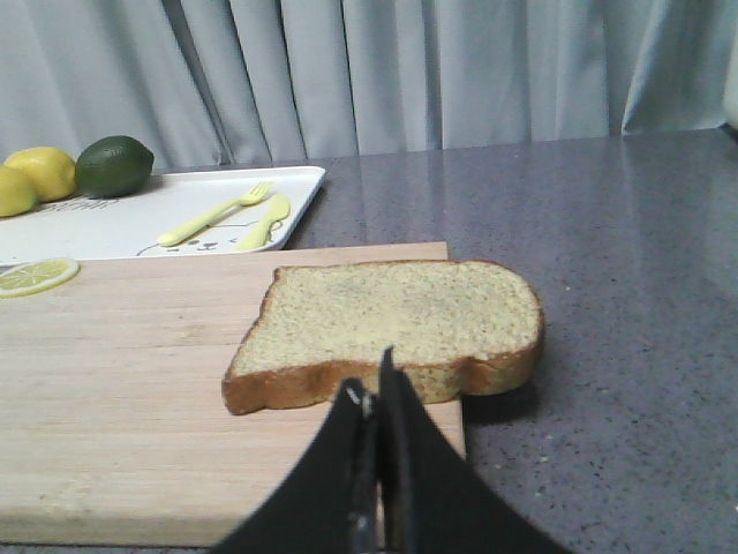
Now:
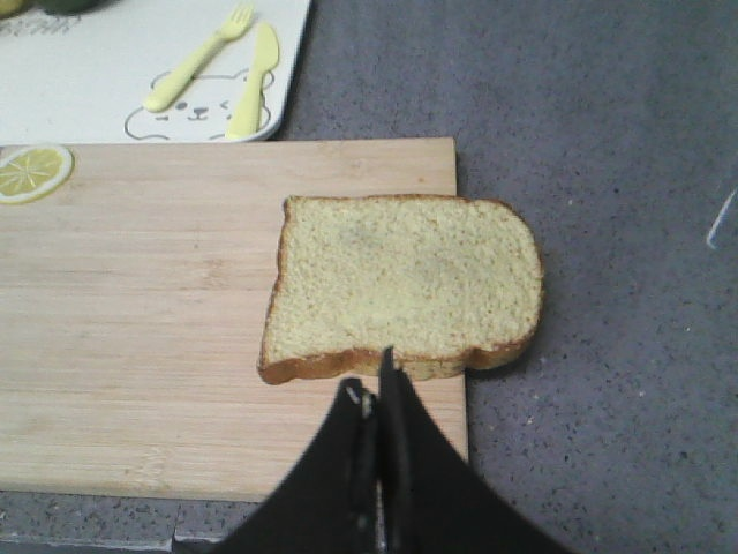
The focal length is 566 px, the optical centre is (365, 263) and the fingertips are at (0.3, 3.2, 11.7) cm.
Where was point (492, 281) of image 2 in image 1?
[485, 311]
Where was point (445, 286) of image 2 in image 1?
[435, 315]
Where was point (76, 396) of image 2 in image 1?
[11, 432]
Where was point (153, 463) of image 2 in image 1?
[78, 488]
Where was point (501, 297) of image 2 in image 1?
[495, 321]
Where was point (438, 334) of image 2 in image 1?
[427, 347]
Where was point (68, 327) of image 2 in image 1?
[25, 377]
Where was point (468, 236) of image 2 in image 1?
[459, 283]
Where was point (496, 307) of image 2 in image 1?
[491, 328]
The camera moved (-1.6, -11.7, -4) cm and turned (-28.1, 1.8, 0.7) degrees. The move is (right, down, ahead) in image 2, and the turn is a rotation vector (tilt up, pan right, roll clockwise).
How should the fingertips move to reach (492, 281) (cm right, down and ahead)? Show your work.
Match in image 1: (485, 311)
Lens distortion: small
Without the rotation = (485, 311) rotated by (28.1, -1.8, -0.7) degrees = (474, 19)
Shift in y = 19 - 281 = -262 px
Pixels from centre = 19 - 263 = -244 px
Depth = (focal length * move down - pixels from centre * move ahead) / shift = (566 * (-11.7) - (-244) * (-4)) / (-262) = (-6622.2 - 976) / (-262) = -7598.2 / (-262) = 29.0 cm
Right of the camera = (x - centre x) * depth / focal length = (492 - 365) * 29.0 / 566 = 6.5 cm
Down from the camera = (y - centre y) * depth / focal length = (281 - 263) * 29.0 / 566 = 0.9 cm
From the fingertips = (right, down, depth) - fingertips = (6.5, 0.9, 29.0) - (0.3, 3.2, 11.7) = (6.2, -2.3, 17.3) cm
Would the fingertips close on that exact spot? no
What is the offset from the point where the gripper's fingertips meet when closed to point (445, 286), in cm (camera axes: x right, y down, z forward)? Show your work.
Match in image 1: (435, 315)
Lens distortion: small
Without the rotation = (435, 315) rotated by (28.1, -1.8, -0.7) degrees = (420, 24)
Shift in y = 24 - 286 = -262 px
Pixels from centre = 24 - 263 = -239 px
Depth = (focal length * move down - pixels from centre * move ahead) / shift = (566 * (-11.7) - (-239) * (-4)) / (-262) = (-6622.2 - 956) / (-262) = -7578.2 / (-262) = 28.9 cm
Right of the camera = (x - centre x) * depth / focal length = (445 - 365) * 28.9 / 566 = 4.1 cm
Down from the camera = (y - centre y) * depth / focal length = (286 - 263) * 28.9 / 566 = 1.2 cm
From the fingertips = (right, down, depth) - fingertips = (4.1, 1.2, 28.9) - (0.3, 3.2, 11.7) = (3.8, -2.0, 17.2) cm
Would the fingertips close on that exact spot? no
